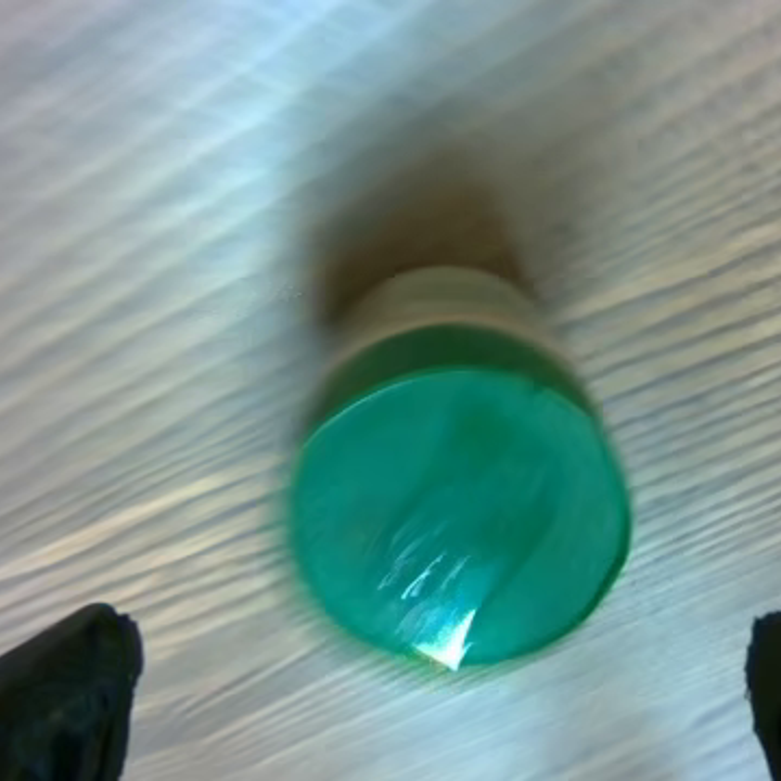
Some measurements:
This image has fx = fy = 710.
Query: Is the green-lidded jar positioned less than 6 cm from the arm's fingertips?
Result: yep
